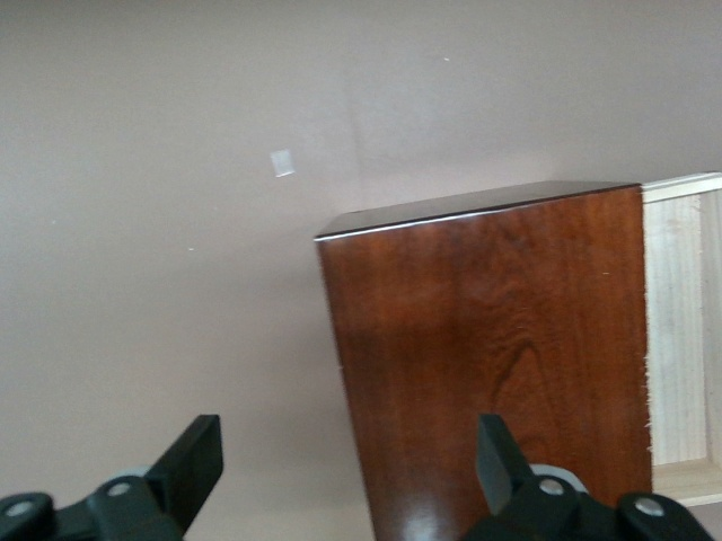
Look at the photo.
distance camera the glossy box at 495,338
[cm] Just the number. -> 35.9
What's the depth of pixel 393,209 in this frame in cm? Just the number. -> 48.9
When you look at this picture and think about how far things are from the camera, which would you say is nearer, pixel 677,139 or pixel 33,329? -> pixel 677,139
quick check: pixel 93,349 or pixel 544,507 closer to cam? -> pixel 544,507
Let me know the depth of pixel 20,459. [cm] Just the number. -> 64.6
How far is pixel 248,322 from where the picture was taken in cm? Just the number. -> 58.5
How far is the glossy box at 495,338 from pixel 544,507 in cm? Just the number. -> 27.0
